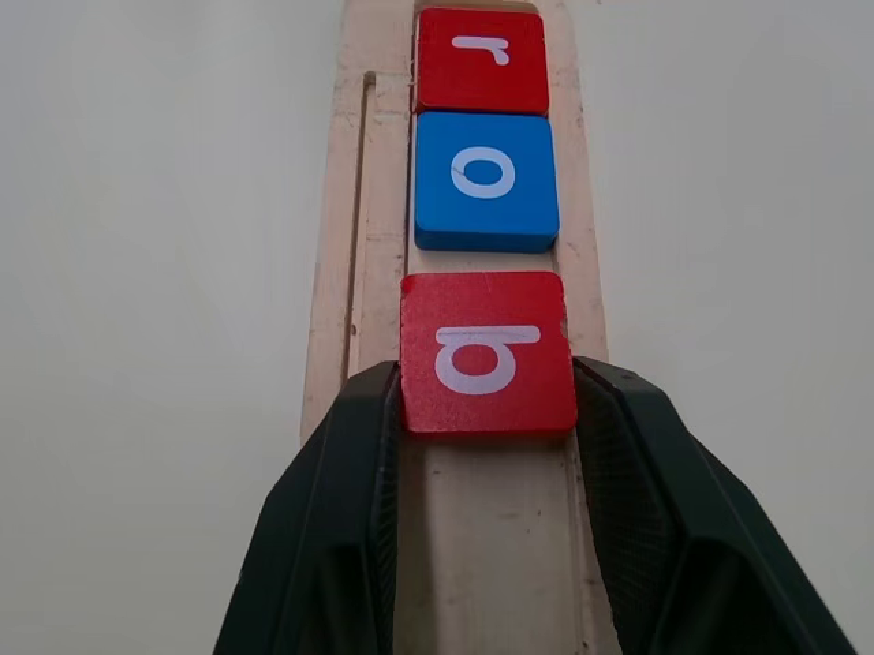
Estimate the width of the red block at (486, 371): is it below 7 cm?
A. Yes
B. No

A

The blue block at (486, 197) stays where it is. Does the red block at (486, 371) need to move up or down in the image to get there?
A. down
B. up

B

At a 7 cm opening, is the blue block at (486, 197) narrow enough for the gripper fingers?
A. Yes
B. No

A

